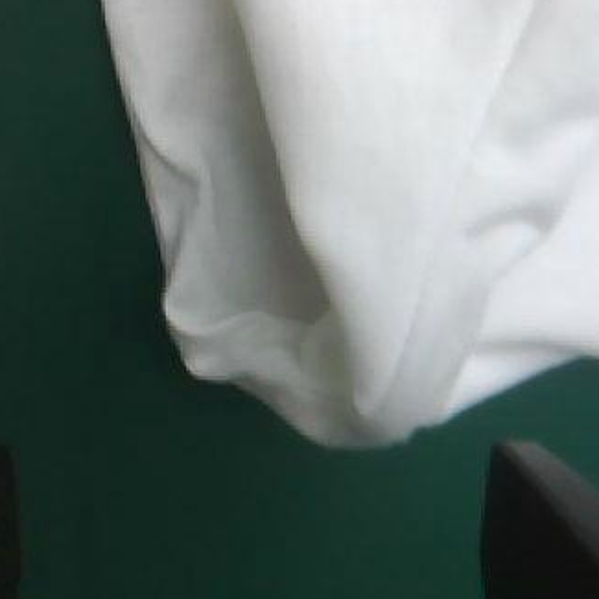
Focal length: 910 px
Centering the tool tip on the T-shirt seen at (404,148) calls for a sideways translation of 20 millimetres to the right.
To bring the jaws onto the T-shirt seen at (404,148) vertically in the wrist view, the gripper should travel 43 millimetres up.
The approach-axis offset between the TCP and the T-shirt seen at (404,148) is 23 millimetres.
